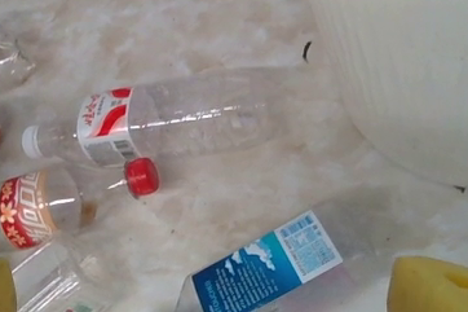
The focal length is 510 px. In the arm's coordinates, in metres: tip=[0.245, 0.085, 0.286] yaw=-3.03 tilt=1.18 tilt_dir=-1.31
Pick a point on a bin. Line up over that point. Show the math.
Bin: at (455, 71)
Where the gripper would land: below the picture
Error right in the picture ≈ 0.089 m
Error up in the picture ≈ 0.136 m
Picture right, in the arm's axes = (cos(yaw), sin(yaw)) = (cos(-3.03), sin(-3.03)) = (-0.994, -0.111)
Picture up, in the arm's axes = (-sin(yaw), cos(yaw)) = (0.111, -0.994)
Move = error right × picture right + error up × picture up = 0.089 × (-0.994, -0.111) + 0.136 × (0.111, -0.994) = (-0.073, -0.145) m
Goal = tip + move = (0.245, 0.085) + (-0.073, -0.145) = (0.172, -0.060) m
Distance to move = √((-0.073)² + (-0.145)²) = 0.162 m
Lined up to begin with (within 0.02 m)? 0.162 ≥ 0.02, so no
